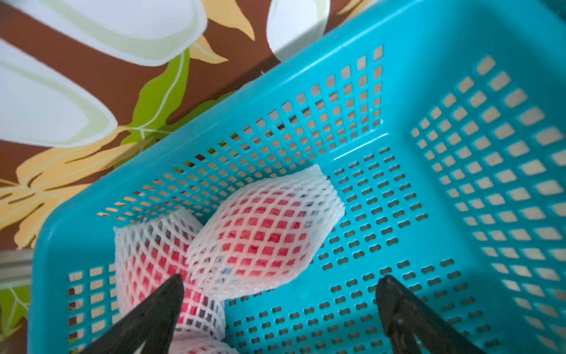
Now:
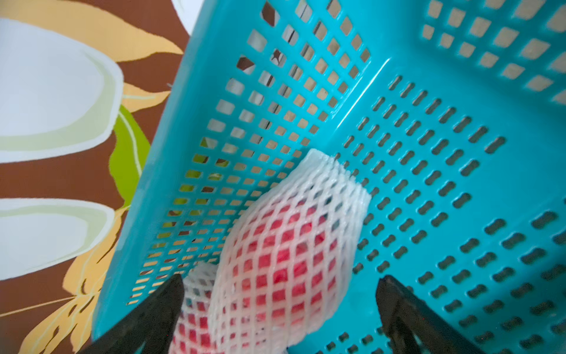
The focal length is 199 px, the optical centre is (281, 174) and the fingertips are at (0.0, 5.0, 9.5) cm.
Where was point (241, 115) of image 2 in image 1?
[290, 118]
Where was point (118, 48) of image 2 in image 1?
[215, 10]
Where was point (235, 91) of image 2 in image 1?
[299, 102]
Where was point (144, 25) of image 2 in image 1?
[243, 8]
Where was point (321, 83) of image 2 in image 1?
[344, 125]
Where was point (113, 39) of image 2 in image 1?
[217, 3]
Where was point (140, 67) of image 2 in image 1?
[220, 31]
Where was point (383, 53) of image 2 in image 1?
[386, 128]
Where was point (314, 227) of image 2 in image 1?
[307, 215]
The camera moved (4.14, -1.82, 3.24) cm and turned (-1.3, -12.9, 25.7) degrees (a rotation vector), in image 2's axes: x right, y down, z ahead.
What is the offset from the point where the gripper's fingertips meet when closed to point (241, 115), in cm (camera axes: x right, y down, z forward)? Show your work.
In image 1: (290, 118)
Lens distortion: small
Without the rotation = (290, 118) rotated by (1.3, 12.9, -25.7) degrees = (307, 104)
Parallax in x = 307 - 241 = 66 px
Pixels from centre = 307 - 281 = 26 px
Depth = (focal length * move right - pixels from centre * move ahead) / parallax = (199 * 4.14 - 26 * 3.24) / 66 = (823.86 - 84.24) / 66 = 739.62 / 66 = 11.2 cm
Right of the camera: about -2.3 cm
Down from the camera: about -3.1 cm
Offset = (right, down, depth) - fingertips = (-2.3, -3.1, 11.2) - (0.0, 5.0, 9.5) = (-2.3, -8.1, 1.7) cm
Between the fingers? no
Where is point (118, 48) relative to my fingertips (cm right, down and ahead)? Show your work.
In image 1: (215, 10)
Lens distortion: small
Without the rotation = (215, 10) rotated by (1.3, 12.9, -25.7) degrees = (200, 49)
Parallax in x = 200 - 118 = 82 px
Pixels from centre = 200 - 281 = -81 px
Depth = (focal length * move right - pixels from centre * move ahead) / parallax = (199 * 4.14 - (-81) * 3.24) / 82 = (823.86 - (-262.44)) / 82 = 1086.3 / 82 = 13.2 cm
Right of the camera: about -10.9 cm
Down from the camera: about -7.8 cm
Offset = (right, down, depth) - fingertips = (-10.9, -7.8, 13.2) - (0.0, 5.0, 9.5) = (-10.9, -12.8, 3.7) cm
Between the fingers? no
